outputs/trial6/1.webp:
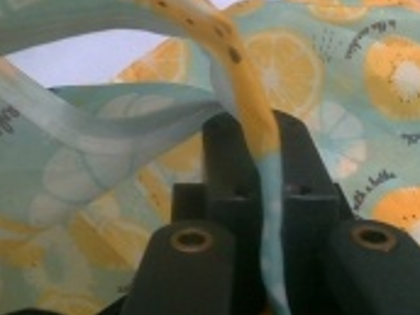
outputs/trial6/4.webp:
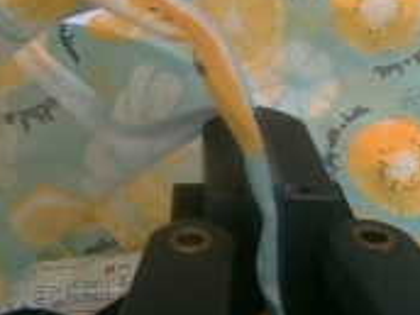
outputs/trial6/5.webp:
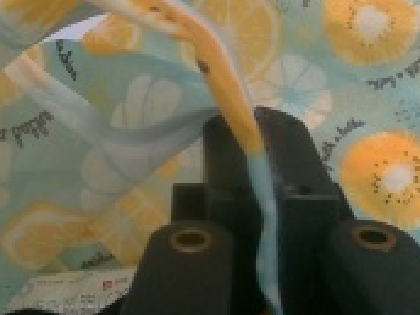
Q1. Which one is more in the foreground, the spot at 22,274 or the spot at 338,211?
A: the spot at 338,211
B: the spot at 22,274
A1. A: the spot at 338,211

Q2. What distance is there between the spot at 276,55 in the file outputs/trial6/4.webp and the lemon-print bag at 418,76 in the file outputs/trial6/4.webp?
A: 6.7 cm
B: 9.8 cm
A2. A: 6.7 cm

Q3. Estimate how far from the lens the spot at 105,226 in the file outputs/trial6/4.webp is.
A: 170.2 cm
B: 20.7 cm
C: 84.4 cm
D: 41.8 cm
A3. B: 20.7 cm

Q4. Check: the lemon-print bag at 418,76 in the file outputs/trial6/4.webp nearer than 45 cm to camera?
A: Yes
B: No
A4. A: Yes

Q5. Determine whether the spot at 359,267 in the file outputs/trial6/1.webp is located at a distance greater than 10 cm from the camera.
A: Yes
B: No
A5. B: No

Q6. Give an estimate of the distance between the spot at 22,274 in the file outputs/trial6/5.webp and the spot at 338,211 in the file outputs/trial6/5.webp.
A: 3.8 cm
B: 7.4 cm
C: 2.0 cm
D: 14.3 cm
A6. D: 14.3 cm

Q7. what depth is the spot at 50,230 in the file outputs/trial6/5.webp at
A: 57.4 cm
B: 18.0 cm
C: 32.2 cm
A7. B: 18.0 cm

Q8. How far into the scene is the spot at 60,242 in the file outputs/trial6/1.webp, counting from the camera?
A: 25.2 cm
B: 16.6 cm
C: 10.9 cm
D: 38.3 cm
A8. A: 25.2 cm

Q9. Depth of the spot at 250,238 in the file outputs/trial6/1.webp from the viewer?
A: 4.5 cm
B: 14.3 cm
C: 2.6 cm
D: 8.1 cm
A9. D: 8.1 cm

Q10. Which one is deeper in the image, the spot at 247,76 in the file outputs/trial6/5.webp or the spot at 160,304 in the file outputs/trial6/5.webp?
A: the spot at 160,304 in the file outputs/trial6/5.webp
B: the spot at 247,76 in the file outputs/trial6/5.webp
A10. B: the spot at 247,76 in the file outputs/trial6/5.webp

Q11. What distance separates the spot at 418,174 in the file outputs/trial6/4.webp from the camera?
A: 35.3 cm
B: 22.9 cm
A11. B: 22.9 cm

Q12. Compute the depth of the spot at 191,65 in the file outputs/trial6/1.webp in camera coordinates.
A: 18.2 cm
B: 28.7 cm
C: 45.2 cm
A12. B: 28.7 cm

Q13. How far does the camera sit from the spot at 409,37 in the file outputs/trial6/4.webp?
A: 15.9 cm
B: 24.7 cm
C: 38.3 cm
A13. B: 24.7 cm

